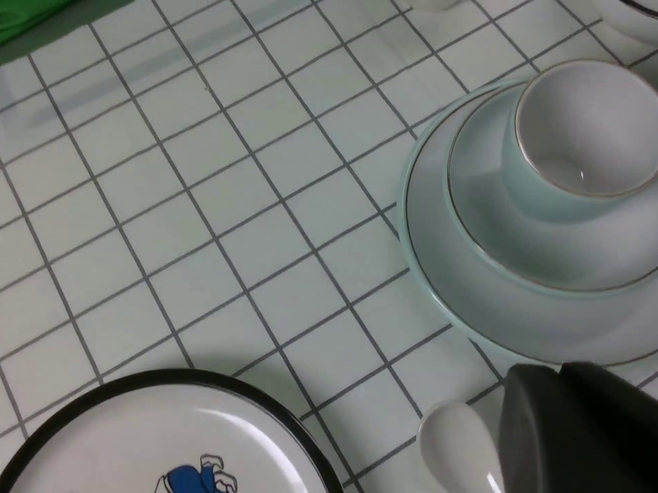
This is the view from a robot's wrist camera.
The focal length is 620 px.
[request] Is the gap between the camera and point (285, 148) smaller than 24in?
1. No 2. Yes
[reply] 2
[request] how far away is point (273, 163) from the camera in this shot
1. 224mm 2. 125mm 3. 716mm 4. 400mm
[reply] 4
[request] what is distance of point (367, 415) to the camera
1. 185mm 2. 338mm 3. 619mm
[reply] 2
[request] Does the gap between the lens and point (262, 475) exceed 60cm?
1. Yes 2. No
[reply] 2
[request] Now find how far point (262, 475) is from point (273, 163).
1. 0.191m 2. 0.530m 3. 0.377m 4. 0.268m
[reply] 1
